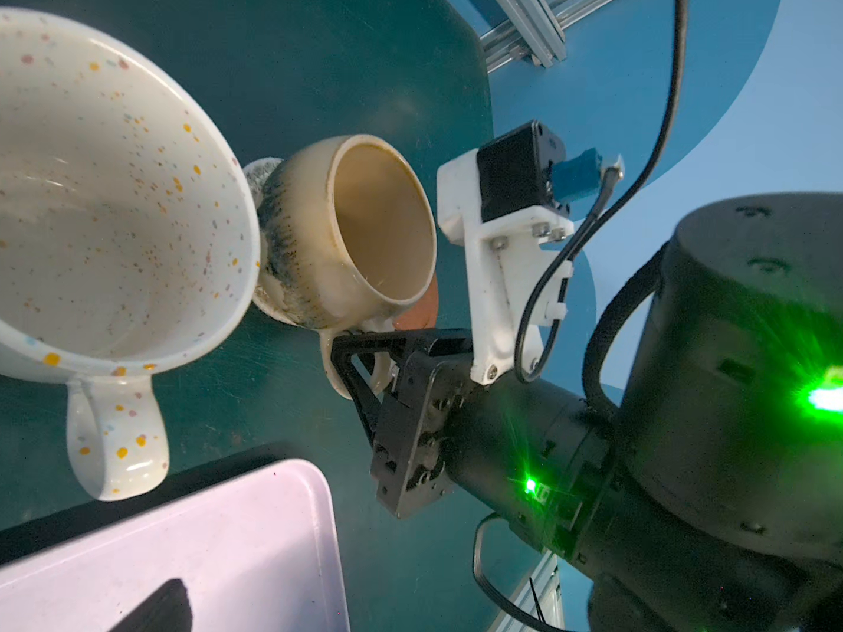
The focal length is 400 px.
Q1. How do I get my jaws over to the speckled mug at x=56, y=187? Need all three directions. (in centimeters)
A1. 14 left, 7 up and 13 forward

